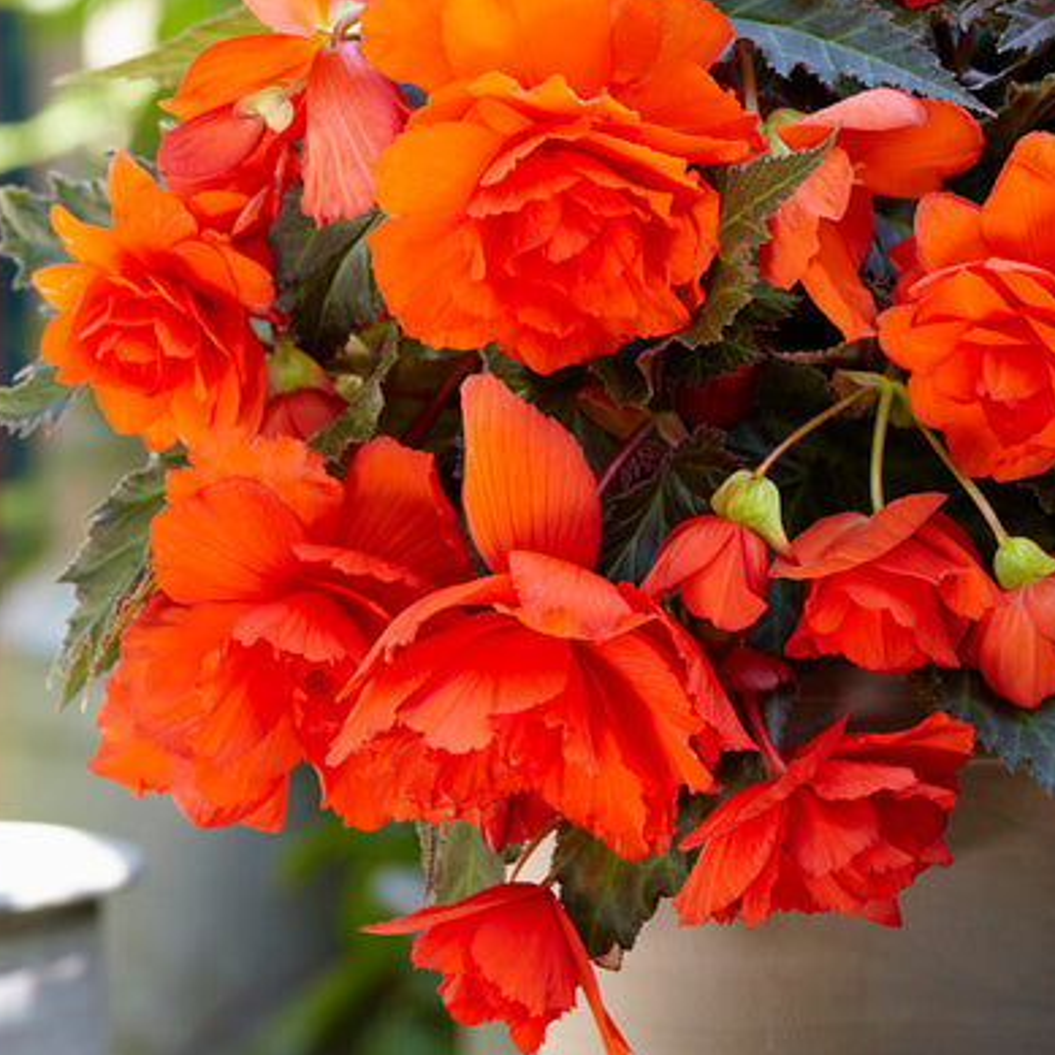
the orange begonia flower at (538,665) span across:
12.8 centimeters
